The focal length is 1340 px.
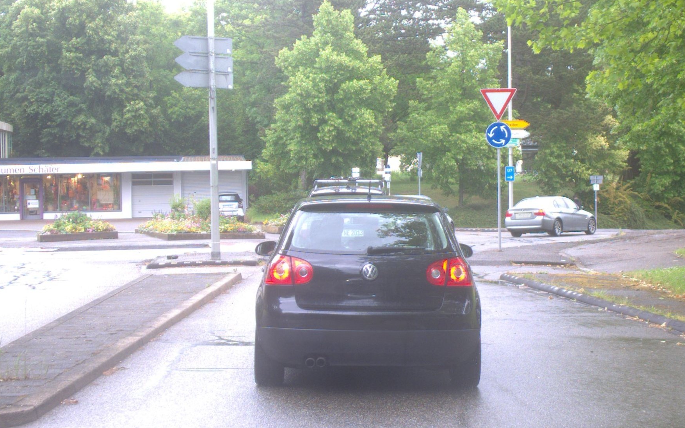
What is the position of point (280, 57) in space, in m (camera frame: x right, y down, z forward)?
(-3.66, -9.14, 78.63)

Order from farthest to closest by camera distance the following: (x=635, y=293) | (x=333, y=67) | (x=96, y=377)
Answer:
1. (x=333, y=67)
2. (x=635, y=293)
3. (x=96, y=377)

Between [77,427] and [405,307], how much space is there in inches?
96.9

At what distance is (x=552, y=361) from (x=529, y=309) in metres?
5.59

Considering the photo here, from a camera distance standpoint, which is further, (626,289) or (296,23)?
(296,23)

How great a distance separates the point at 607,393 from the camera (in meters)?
10.2

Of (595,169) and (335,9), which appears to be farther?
(595,169)

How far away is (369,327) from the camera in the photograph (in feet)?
31.0

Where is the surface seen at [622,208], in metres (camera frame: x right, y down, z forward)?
(15.46, -0.32, 73.80)

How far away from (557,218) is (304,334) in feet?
120

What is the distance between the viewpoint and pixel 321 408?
31.2 feet

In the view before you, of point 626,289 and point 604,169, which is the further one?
point 604,169

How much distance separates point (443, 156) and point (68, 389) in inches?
2395

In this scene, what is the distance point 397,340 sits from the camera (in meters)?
9.51

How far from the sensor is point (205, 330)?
47.1 ft

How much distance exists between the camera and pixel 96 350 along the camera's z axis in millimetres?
11846

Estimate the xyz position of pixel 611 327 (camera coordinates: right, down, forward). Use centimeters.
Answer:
(305, 128, 1513)

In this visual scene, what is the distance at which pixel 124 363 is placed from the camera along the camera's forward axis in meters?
11.4

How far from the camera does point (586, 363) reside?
473 inches

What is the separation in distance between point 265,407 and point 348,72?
56.3 m

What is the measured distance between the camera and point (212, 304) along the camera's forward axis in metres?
17.4

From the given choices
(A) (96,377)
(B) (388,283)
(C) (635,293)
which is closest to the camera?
(B) (388,283)

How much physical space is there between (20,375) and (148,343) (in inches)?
111
